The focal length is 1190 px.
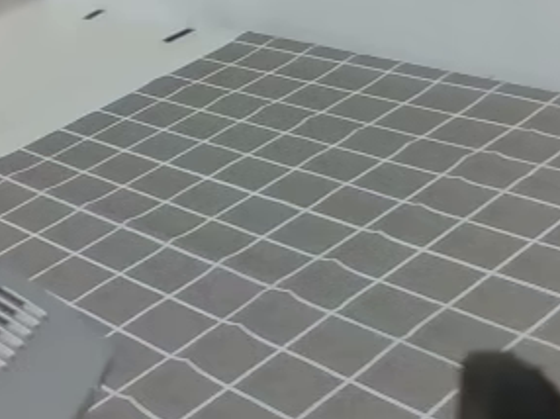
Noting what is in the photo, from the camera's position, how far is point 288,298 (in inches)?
25.82

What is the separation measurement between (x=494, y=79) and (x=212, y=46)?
0.883 feet

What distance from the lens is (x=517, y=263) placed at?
0.658 m

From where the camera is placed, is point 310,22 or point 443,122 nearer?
point 443,122

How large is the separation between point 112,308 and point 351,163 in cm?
20.6

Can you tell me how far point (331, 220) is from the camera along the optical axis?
0.729 metres

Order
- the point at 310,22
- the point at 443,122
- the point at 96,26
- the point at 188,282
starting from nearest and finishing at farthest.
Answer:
the point at 188,282 < the point at 443,122 < the point at 310,22 < the point at 96,26

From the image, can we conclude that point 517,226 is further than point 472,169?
No

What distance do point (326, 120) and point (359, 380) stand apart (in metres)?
0.310

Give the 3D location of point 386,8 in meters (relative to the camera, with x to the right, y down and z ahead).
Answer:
(0.082, -0.154, 0.920)

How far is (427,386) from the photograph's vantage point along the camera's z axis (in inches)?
22.53

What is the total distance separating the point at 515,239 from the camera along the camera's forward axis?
67.9 centimetres

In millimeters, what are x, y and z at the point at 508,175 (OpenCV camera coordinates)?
(140, -21, 746)

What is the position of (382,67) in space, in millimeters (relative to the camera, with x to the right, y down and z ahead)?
(80, -111, 932)

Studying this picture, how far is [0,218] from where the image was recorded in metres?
0.796

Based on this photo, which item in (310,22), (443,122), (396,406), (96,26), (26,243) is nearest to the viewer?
(396,406)

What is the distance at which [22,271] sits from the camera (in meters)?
0.724

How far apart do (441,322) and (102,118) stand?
1.307 feet

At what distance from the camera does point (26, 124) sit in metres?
0.954

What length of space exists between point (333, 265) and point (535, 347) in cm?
13.5

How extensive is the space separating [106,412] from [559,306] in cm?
23.4

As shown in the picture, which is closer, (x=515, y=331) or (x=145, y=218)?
(x=515, y=331)

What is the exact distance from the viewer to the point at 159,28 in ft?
3.655
